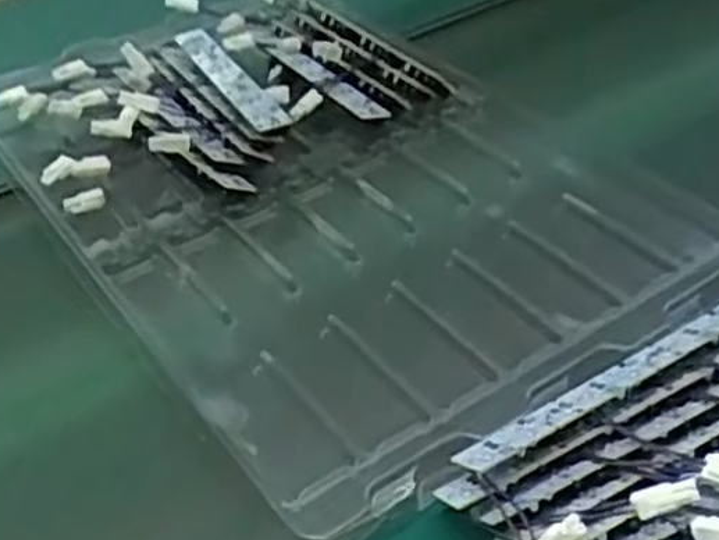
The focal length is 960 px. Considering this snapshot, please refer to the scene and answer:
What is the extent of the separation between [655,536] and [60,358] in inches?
12.96

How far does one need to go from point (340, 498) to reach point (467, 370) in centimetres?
10.5

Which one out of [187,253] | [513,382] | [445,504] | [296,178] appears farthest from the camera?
[296,178]

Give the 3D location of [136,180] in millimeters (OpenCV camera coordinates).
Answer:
(-151, -61, 655)

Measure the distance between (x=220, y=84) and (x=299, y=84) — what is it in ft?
0.193

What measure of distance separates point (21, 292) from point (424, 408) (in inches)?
10.75

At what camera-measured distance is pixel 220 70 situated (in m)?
0.733

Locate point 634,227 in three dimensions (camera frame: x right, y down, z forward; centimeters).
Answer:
(16.8, -2.6, 58.6)

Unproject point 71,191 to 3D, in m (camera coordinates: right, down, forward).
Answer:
(-0.197, -0.054, 0.660)

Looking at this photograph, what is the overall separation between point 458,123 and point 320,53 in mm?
121

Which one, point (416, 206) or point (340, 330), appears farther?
point (416, 206)

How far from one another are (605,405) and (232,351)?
0.654 ft

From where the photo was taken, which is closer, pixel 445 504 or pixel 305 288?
pixel 445 504

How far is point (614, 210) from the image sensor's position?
60.1cm

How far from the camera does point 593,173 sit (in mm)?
626

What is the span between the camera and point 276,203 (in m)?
0.638

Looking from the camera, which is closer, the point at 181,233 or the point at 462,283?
the point at 462,283

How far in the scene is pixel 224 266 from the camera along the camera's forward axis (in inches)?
22.92

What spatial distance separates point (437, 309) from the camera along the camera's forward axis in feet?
1.736

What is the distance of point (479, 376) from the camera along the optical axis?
487 millimetres

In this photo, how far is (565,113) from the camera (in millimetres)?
661

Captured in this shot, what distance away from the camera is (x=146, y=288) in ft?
1.869

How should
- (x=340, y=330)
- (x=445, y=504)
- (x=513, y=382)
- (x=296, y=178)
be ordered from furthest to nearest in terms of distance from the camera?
(x=296, y=178) → (x=340, y=330) → (x=513, y=382) → (x=445, y=504)
